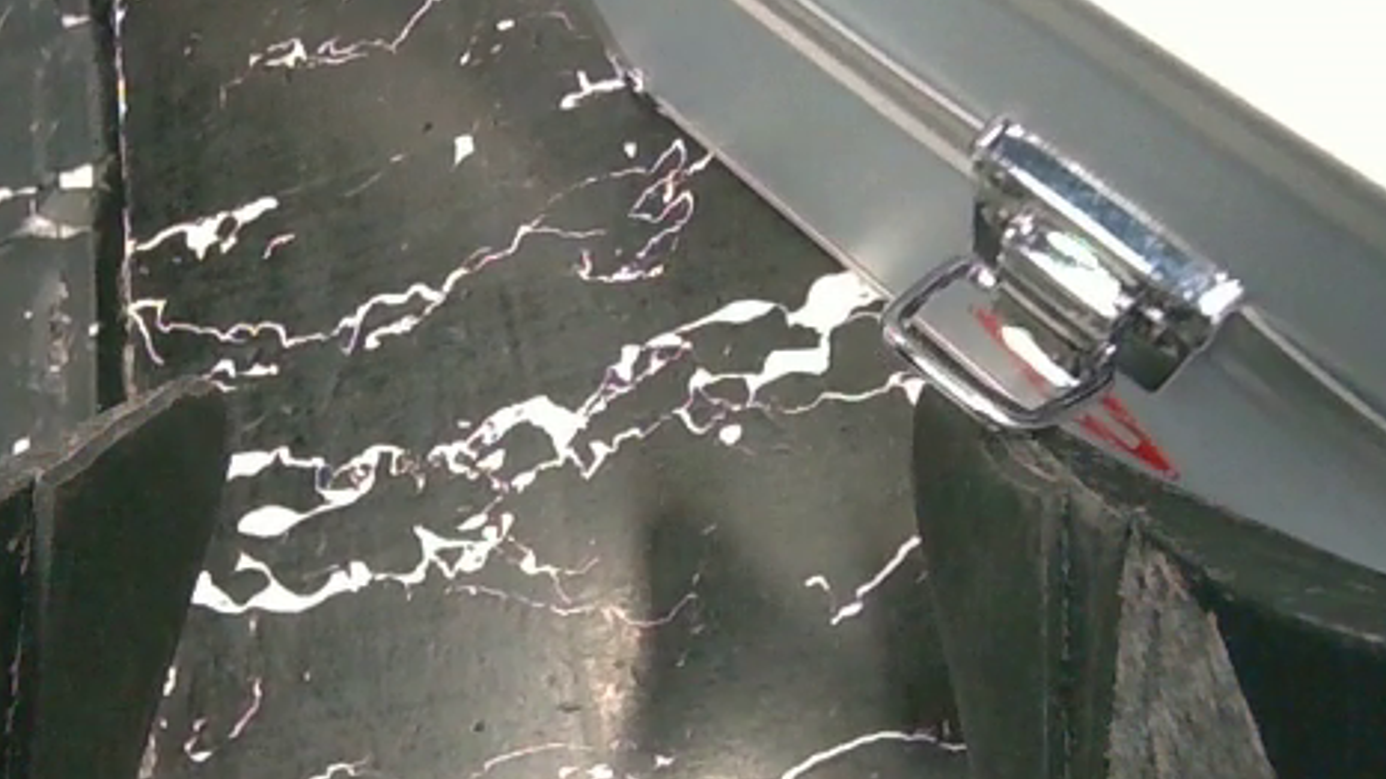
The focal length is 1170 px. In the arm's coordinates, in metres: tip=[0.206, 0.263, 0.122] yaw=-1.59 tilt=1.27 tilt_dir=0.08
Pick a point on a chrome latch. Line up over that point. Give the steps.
Chrome latch: pixel (1075, 269)
Where the gripper would land: (720, 526)
Error right in the image ≈ 0.059 m
Error up in the image ≈ -0.001 m
Image right, in the arm's axes = (cos(yaw), sin(yaw)) = (cos(-1.59), sin(-1.59)) = (-0.019, -1.000)
Image up, in the arm's axes = (-sin(yaw), cos(yaw)) = (1.000, -0.019)
Move = error right × image right + error up × image up = 0.059 × (-0.019, -1.000) + (-0.001) × (1.000, -0.019) = (-0.002, -0.059) m
New position = tip + move = (0.206, 0.263) + (-0.002, -0.059) = (0.204, 0.204) m
Distance to move = √((-0.002)² + (-0.059)²) = 0.059 m
Already lined up (within 0.02 m)? 0.059 ≥ 0.02, so no
